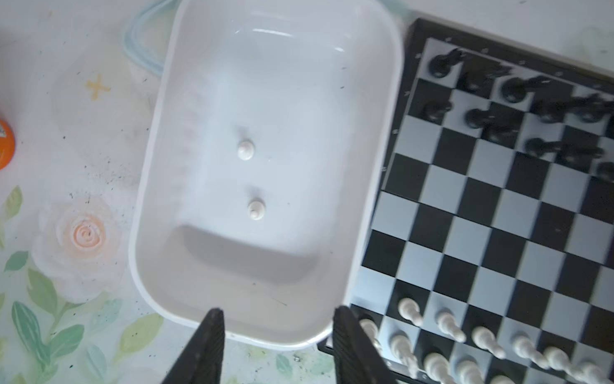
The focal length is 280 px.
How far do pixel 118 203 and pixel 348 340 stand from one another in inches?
10.29

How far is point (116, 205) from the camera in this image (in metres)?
0.256

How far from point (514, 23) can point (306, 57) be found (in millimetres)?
191

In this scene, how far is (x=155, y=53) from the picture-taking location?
24.6cm

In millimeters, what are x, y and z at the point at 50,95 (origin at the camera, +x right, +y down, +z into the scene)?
(-250, -87, 244)

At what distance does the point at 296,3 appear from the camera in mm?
207

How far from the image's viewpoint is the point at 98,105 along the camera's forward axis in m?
0.247

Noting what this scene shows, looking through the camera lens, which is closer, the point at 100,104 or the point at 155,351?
the point at 100,104

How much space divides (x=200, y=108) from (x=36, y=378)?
297 millimetres

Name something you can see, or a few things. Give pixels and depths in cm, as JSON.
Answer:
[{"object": "white tray", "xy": [168, 167], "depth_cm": 21.7}]

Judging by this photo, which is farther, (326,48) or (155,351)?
(155,351)

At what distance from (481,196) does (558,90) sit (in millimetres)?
104

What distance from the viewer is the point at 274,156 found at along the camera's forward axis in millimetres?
257

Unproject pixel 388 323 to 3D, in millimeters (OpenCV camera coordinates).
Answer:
(68, 105, 261)

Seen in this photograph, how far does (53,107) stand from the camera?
9.65 inches

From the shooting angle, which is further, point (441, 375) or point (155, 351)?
point (155, 351)

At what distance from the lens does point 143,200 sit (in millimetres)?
192

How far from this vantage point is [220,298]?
0.233m
